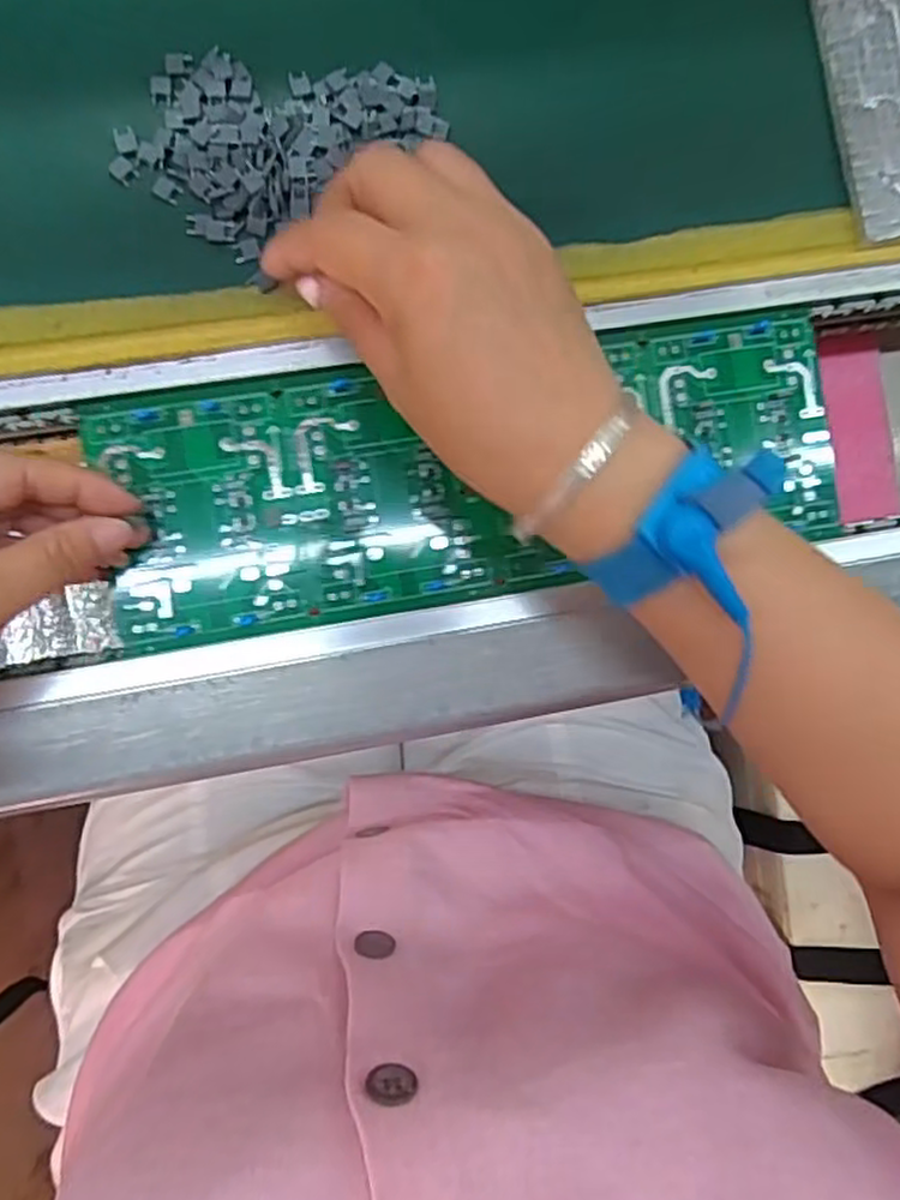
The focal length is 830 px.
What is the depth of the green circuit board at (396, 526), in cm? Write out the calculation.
Edge pixels: (108, 581), (833, 462)
Real size ≈ 28.6 cm
Apparent size = sqrt((833 - 108)^2 + (581 - 462)^2) = 735 px
Depth = focal length * real size / apparent size = 830 * 28.6 / 735 = 32.3 cm
